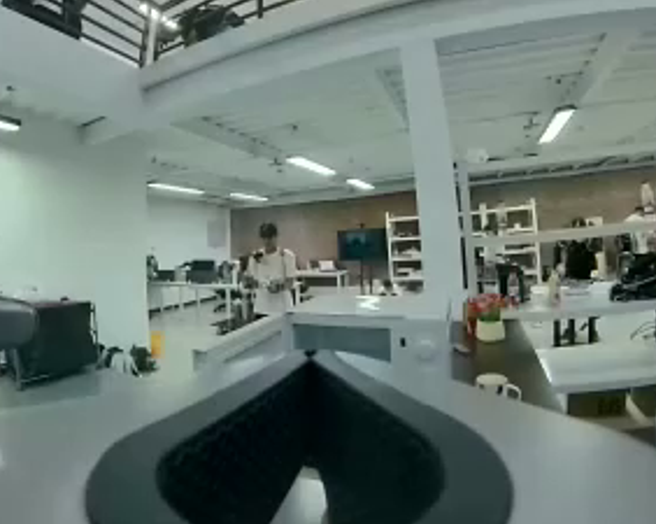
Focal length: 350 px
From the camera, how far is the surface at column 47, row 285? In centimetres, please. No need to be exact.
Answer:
296
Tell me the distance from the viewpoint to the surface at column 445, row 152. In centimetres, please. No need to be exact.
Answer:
174
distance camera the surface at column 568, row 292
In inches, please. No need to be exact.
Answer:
79
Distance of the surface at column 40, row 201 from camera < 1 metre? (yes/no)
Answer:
no
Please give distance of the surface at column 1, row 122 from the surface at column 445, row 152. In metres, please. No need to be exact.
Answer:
3.28
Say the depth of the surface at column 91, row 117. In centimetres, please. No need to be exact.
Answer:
301
